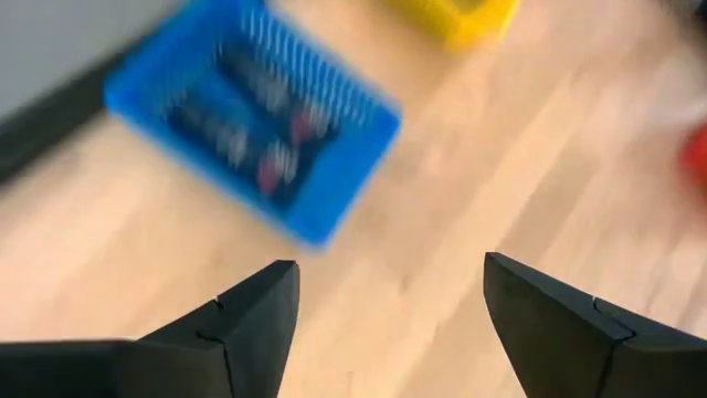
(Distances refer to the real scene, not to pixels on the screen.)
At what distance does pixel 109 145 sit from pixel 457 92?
0.294 metres

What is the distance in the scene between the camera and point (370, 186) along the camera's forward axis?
0.303 metres

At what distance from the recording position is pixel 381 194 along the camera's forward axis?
0.999 ft

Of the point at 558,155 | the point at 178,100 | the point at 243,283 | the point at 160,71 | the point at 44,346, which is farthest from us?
the point at 558,155

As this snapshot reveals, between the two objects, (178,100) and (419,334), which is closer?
(178,100)

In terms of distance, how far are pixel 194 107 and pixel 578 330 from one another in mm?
266

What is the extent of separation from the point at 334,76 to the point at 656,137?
1.408 feet

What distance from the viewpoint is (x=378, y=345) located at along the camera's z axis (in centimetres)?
28.6

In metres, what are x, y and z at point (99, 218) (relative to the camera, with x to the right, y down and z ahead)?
(-0.170, 0.010, 0.235)

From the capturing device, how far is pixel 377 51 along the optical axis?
12.69 inches

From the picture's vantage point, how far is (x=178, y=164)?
0.256 metres

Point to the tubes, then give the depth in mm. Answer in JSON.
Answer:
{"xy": [241, 145], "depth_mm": 264}

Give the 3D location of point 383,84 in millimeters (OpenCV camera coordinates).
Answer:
(25, -106, 320)

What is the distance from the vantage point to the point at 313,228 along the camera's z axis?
0.776ft

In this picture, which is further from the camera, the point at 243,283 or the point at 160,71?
the point at 160,71

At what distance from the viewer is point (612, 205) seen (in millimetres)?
395

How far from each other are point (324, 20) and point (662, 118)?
437 millimetres

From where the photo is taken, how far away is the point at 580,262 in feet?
1.207
